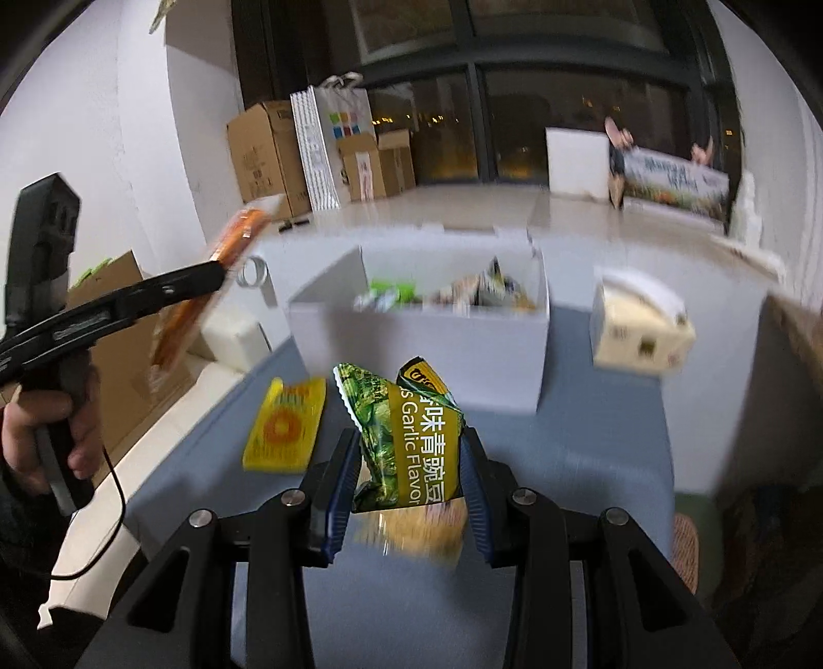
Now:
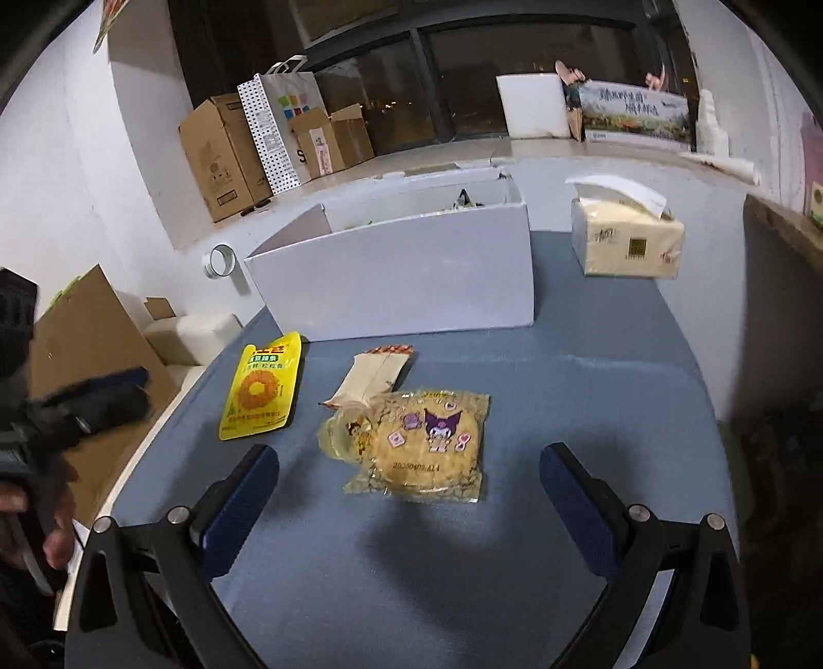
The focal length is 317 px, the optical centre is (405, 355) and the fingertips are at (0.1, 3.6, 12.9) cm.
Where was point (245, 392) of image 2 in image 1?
[270, 427]
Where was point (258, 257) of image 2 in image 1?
[297, 308]
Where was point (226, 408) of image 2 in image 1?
[251, 437]
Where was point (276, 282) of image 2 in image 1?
[310, 333]
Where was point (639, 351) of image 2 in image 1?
[622, 453]
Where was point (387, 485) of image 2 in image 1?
[388, 543]
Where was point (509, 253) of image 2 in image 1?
[525, 354]
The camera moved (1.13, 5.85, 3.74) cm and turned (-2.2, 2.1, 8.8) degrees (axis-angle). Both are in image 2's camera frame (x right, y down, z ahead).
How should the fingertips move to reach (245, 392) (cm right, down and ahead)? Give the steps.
In image 1: (270, 427)
Lens distortion: too large to triangulate
Estimated depth: about 29.5 cm
Right of the camera: about -16.6 cm
Down from the camera: about 3.8 cm
Offset = (right, down, depth) - fingertips = (-16.6, 3.8, 29.5) - (0.1, 3.6, 12.9) = (-16.7, 0.2, 16.6) cm
Between the fingers? no
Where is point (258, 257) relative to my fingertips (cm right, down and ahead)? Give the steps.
In image 1: (297, 308)
Lens distortion: too large to triangulate
Estimated depth: about 28.9 cm
Right of the camera: about -15.1 cm
Down from the camera: about -10.1 cm
Offset = (right, down, depth) - fingertips = (-15.1, -10.1, 28.9) - (0.1, 3.6, 12.9) = (-15.2, -13.7, 16.0) cm
Between the fingers? no
